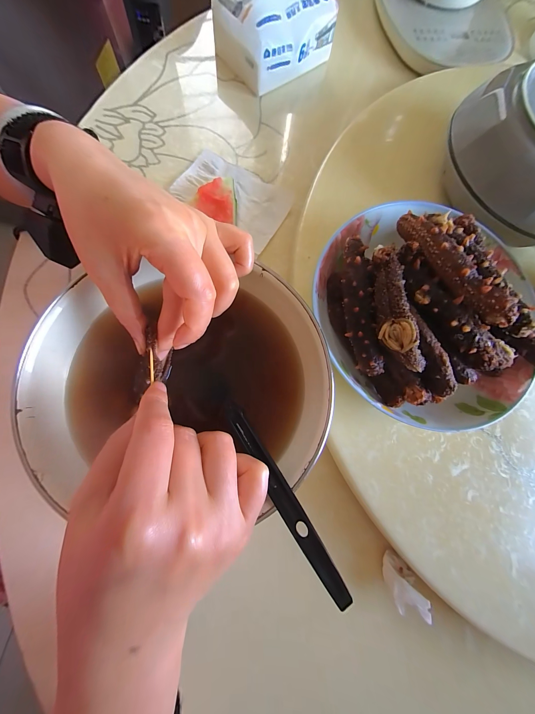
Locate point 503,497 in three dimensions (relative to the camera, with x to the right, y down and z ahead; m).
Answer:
(0.206, 0.123, 0.218)

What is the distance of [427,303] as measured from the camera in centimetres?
18.3

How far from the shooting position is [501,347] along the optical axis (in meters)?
0.190

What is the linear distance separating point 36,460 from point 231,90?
0.466 meters

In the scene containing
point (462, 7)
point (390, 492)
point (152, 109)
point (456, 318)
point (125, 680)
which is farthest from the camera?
point (462, 7)

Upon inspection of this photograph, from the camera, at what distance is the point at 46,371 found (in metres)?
0.172

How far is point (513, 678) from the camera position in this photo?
22.1cm

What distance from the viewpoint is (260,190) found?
0.300 m

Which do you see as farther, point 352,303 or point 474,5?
point 474,5

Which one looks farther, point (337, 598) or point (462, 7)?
point (462, 7)

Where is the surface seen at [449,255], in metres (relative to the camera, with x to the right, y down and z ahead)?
(0.128, -0.072, 0.176)

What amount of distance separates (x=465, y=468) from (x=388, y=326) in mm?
155

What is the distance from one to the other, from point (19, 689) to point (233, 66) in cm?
80.8

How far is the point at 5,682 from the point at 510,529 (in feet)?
1.951

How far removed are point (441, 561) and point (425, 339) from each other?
0.182 meters

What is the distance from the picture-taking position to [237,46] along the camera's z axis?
303mm

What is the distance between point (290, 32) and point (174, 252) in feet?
1.253

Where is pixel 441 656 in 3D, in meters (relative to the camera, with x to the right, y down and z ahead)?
(0.152, 0.262, 0.219)

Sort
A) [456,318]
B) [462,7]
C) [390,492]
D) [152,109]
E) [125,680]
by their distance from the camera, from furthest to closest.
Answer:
[462,7], [152,109], [390,492], [456,318], [125,680]

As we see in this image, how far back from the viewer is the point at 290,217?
0.975 ft

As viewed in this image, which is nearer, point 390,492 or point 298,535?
point 298,535

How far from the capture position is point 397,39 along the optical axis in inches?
13.75

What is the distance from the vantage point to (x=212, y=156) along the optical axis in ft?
0.994
